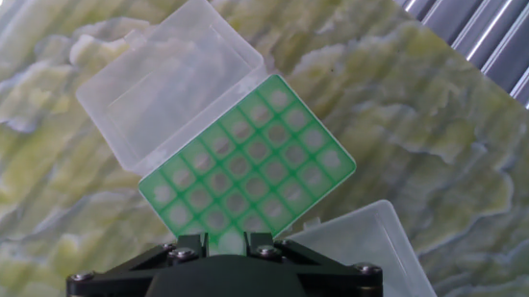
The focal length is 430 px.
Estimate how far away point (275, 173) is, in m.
0.289
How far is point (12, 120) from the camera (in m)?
0.411
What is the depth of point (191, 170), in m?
0.290
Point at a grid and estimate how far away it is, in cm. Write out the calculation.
Location: (264, 162)
Opposite edges: (175, 235), (318, 119)
Apparent span = sqrt((318 - 175)**2 + (235 - 119)**2) = 184 px
True span ~ 12.2 cm
Distance = focal length * true span / apparent span = 430 * 12.2 / 184 = 28.5 cm
